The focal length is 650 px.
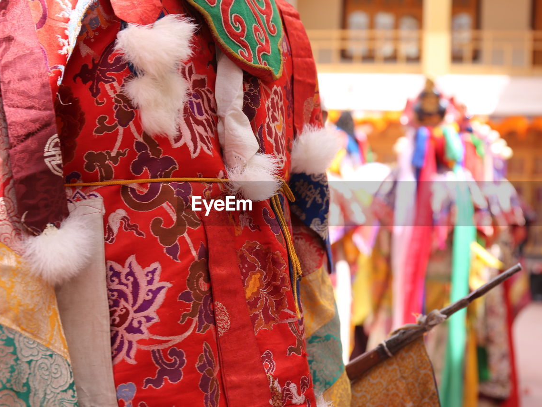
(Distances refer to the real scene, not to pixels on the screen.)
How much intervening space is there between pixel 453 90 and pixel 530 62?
3.03 m

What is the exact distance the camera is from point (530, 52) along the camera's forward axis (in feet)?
35.0

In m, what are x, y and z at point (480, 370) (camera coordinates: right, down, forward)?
(0.94, 0.75, 2.91)

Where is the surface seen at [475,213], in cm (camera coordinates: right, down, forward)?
(91, 4, 289)

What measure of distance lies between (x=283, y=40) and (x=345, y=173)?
231 cm

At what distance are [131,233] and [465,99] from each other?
9.00 m

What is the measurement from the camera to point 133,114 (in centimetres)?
80

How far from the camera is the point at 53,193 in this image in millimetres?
736

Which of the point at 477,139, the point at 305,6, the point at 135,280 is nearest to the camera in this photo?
the point at 135,280

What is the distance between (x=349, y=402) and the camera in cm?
110

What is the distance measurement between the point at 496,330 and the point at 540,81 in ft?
24.0

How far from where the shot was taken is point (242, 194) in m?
0.87

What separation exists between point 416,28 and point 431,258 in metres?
9.39

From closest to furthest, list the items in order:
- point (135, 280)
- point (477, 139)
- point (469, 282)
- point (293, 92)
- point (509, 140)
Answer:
point (135, 280), point (293, 92), point (469, 282), point (477, 139), point (509, 140)

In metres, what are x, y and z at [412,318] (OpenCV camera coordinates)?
(0.58, 0.47, 2.67)

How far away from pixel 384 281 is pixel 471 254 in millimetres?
451

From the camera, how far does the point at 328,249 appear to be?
1151 mm

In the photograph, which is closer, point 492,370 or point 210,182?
point 210,182

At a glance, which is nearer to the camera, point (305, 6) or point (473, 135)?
point (473, 135)

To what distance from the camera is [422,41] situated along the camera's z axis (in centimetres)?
1026

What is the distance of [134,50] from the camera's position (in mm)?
773

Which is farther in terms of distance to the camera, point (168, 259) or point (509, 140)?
point (509, 140)

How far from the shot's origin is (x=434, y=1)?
32.5 ft
